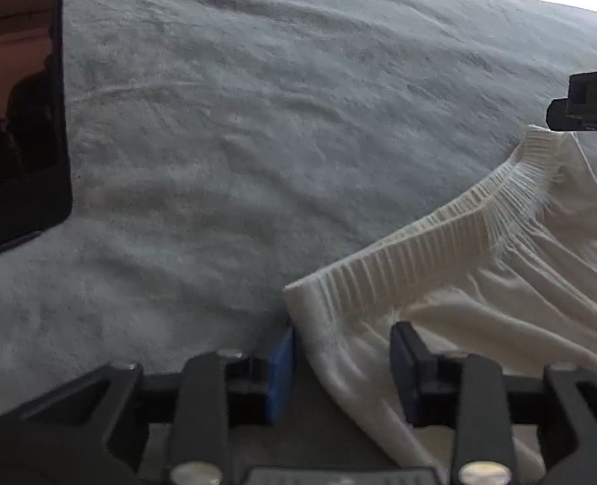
Operator: Please compare the surface at [514, 155] and the surface at [356, 377] and say which is nearer to the camera.
Robot: the surface at [356, 377]
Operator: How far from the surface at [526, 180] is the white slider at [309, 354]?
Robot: not in this picture
Operator: Camera distance of the grey bedspread at [240, 80]?
Robot: 9.6 inches
Operator: Based on this photo, what's the distance between the surface at [176, 279] and the surface at [6, 253]?
Robot: 2.6 inches
Operator: Where in the image can you see a ribbed elastic waistband?
Robot: [484, 213]
